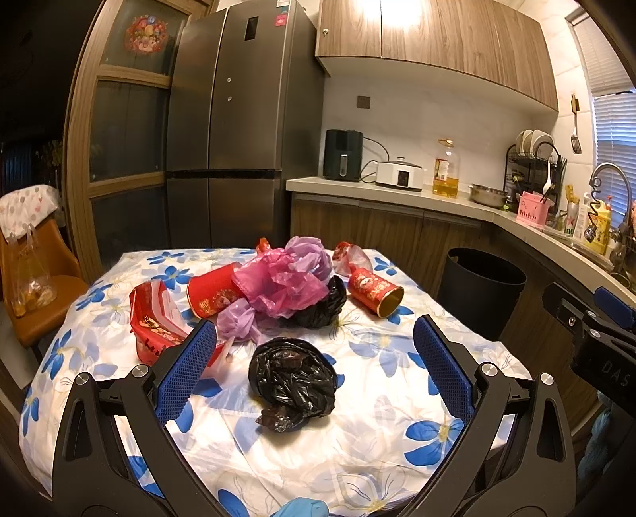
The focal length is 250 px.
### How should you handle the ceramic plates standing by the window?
Grip each one gently but securely by its edge, since it could chip or break if dropped.

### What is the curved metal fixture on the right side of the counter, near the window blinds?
It is a kitchen faucet.

### How far is the tabletop at (398, 410) located from the pink bag at (282, 282), in m?
It's about 0.217 m.

### Tell me if the spot at pixel (296, 436) is nearer to the camera than 0.3 m. Return a boolean.
True

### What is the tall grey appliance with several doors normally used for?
Keeping food cold

